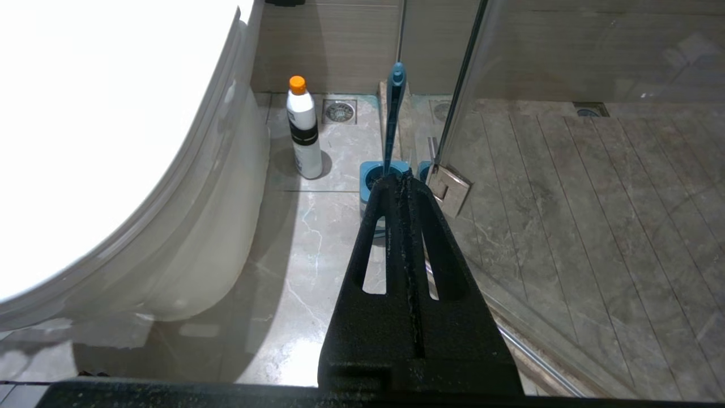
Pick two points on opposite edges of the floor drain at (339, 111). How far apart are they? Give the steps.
True size ≈ 9.0 cm
Edge pixels: (324, 111), (354, 111)
Size in the image = 354 - 324 = 30 px
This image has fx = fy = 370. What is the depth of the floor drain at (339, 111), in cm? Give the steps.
Distance from the camera = focal length × true size / size in the image = 370 × 9.0 / 30 = 111.0 cm
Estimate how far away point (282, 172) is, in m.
0.956
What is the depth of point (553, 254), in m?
0.514
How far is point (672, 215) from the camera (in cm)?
36.7
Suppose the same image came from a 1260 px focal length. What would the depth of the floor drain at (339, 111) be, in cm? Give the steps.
Distance from the camera = focal length × true size / size in the image = 1260 × 9.0 / 30 = 378.0 cm
